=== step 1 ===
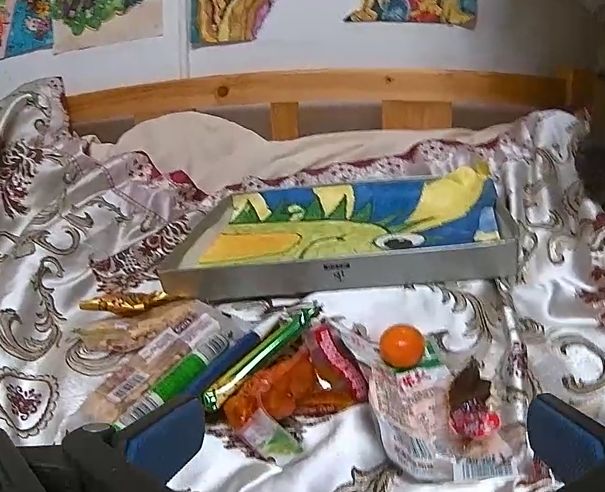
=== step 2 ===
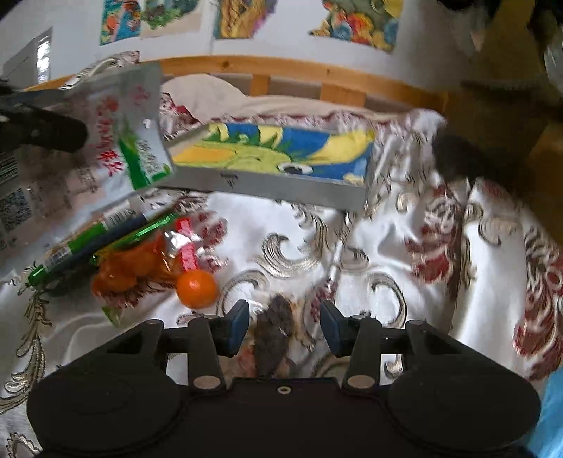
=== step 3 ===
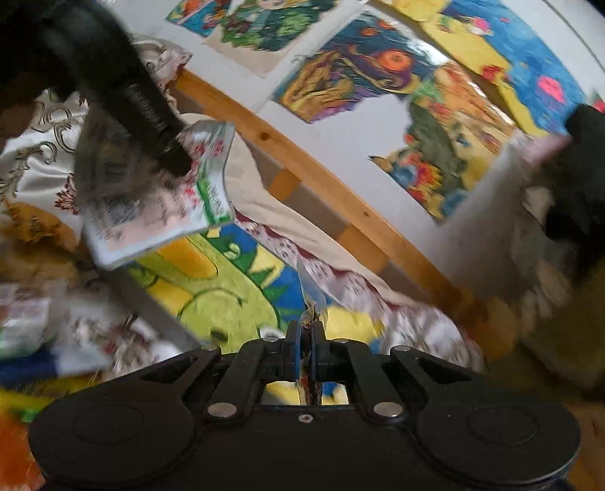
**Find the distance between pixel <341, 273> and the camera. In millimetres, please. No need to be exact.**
506 mm

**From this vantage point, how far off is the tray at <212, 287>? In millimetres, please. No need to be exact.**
334 mm

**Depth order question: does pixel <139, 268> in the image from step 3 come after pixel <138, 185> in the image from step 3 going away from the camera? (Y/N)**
Y

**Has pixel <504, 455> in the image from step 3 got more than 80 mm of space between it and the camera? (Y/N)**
N

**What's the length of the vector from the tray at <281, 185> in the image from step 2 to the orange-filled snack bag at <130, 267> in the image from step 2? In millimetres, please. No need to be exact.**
189 mm

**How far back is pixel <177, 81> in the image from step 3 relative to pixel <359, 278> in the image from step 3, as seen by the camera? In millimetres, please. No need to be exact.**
77 mm

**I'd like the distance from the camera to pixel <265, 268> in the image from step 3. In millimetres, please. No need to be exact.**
437 mm

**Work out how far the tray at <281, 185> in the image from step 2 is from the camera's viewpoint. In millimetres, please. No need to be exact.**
302 mm

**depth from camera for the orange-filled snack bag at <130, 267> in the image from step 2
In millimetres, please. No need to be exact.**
188 mm

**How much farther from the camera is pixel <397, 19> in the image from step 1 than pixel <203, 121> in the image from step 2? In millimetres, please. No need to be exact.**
233 mm

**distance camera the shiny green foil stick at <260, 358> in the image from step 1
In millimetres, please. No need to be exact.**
332 mm

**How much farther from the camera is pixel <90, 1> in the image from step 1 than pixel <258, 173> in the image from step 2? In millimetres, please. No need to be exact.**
560 mm

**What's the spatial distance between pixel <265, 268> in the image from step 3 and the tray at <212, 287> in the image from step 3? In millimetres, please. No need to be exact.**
117 mm

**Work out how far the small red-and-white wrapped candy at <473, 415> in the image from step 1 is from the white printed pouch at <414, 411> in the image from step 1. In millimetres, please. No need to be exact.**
45 mm

